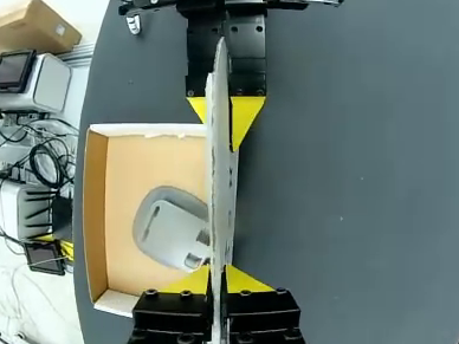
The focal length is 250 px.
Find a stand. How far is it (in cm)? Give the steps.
Location: (172, 231)
Endpoints: (170, 187), (170, 266)
Size in pixels = 266 - 187 = 79 px
True size ≈ 8.3 cm
Depth = focal length * true size / size in pixels = 250 * 8.3 / 79 = 26.3 cm
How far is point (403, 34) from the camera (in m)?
0.237
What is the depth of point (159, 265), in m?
0.263
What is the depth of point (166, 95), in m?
0.258
